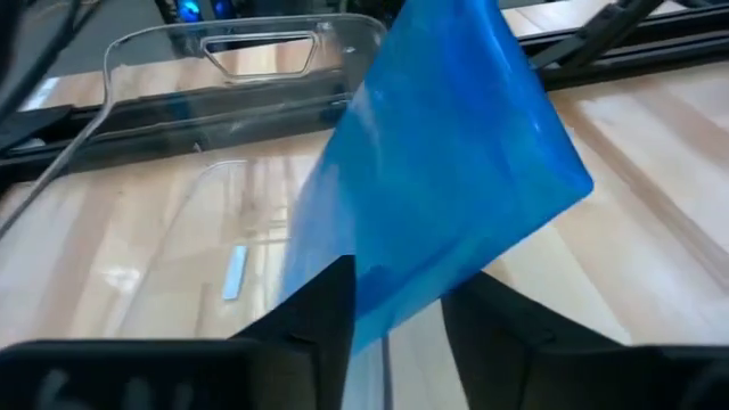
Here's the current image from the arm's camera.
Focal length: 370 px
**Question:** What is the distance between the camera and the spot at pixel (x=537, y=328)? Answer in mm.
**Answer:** 64 mm or so.

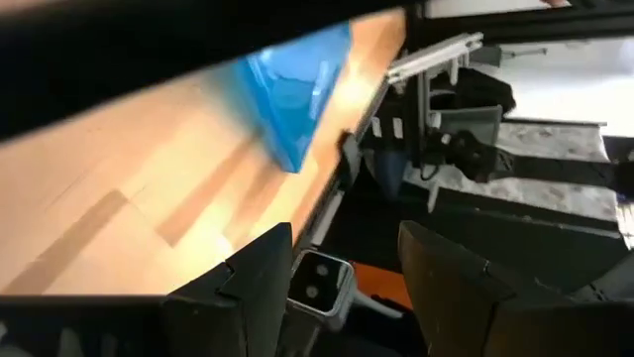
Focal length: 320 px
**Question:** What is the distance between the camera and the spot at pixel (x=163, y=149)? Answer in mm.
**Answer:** 144 mm or so.

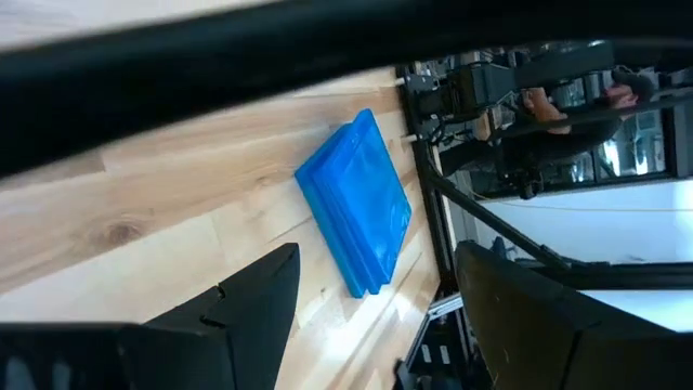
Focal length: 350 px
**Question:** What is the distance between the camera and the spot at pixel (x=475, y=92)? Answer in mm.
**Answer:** 597 mm or so.

